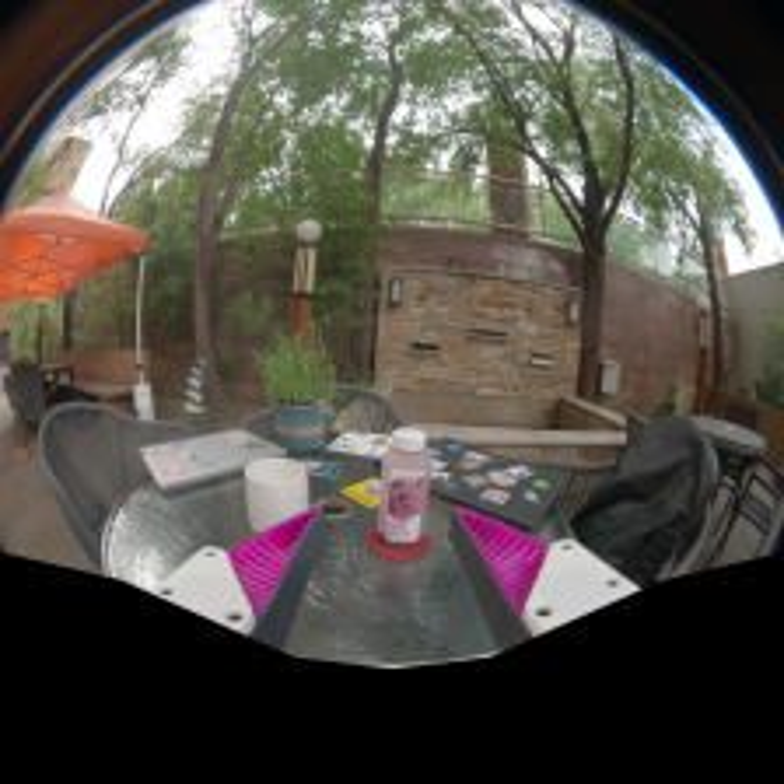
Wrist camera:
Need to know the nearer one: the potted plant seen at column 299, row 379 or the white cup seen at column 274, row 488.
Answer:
Should be the white cup.
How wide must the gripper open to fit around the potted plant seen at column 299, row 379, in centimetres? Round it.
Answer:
That'd be about 18 centimetres.
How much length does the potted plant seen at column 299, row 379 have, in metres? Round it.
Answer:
close to 0.27 metres
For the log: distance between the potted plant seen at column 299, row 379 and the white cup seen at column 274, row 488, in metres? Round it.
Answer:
~0.39 metres
